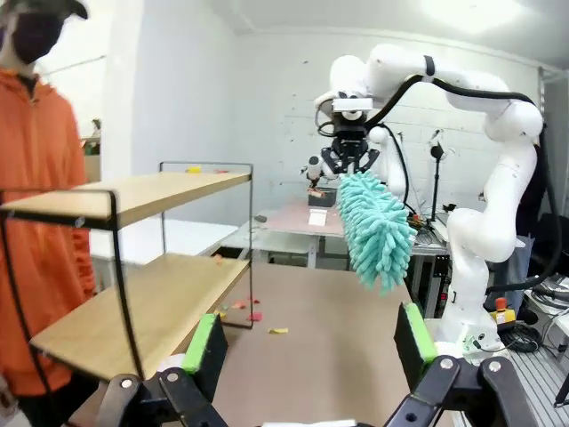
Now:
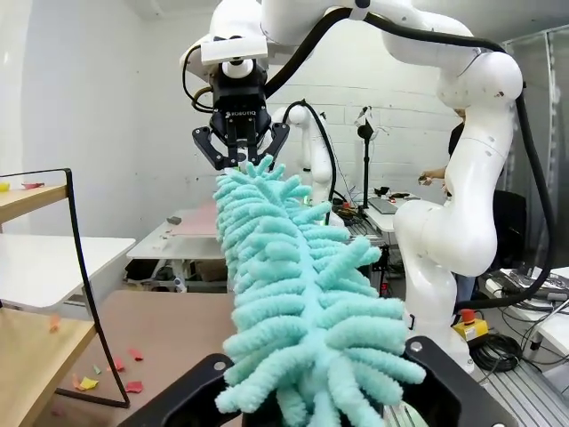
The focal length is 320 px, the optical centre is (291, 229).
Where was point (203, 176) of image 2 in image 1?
[286, 182]
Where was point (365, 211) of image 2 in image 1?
[432, 223]
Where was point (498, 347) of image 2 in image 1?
[523, 335]
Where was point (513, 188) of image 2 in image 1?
[568, 213]
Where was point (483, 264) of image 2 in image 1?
[504, 254]
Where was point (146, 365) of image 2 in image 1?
[261, 306]
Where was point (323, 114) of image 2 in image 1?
[400, 133]
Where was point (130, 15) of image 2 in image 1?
[222, 29]
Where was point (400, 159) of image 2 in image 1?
[468, 179]
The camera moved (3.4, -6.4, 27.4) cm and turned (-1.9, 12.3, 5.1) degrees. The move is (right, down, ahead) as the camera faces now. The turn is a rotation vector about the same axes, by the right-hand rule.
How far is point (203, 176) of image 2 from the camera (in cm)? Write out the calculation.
Same point in image 1: (286, 182)
Lens distortion: small
With the camera's turn undone = (286, 182) rotated by (1.9, -12.3, -5.1) degrees = (211, 173)
Shift in x = 211 - 203 = 8 px, too small to triangulate
Estimated depth ~ 320.7 cm
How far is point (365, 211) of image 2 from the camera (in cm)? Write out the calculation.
Same point in image 1: (432, 223)
Lens distortion: too large to triangulate
Estimated depth ~ 203.7 cm
